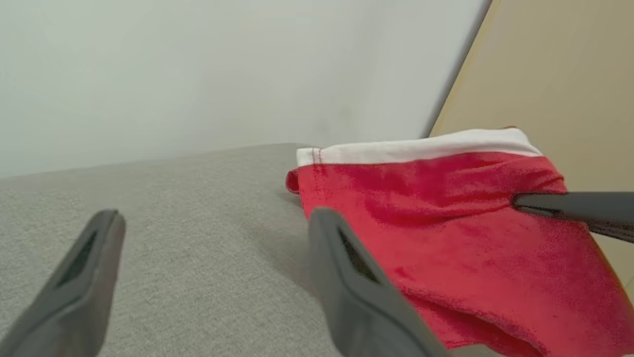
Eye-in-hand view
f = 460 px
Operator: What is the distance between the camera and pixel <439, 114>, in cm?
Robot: Roughly 152.8 cm from the viewpoint.
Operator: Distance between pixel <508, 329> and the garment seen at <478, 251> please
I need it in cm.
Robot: Approximately 4.8 cm.
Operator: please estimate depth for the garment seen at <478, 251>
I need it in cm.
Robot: Roughly 30.3 cm.
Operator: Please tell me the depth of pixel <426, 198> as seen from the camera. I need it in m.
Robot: It's 0.325 m away.
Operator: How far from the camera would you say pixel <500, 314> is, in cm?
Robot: Roughly 27.4 cm from the viewpoint.
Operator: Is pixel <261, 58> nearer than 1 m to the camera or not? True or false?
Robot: True.
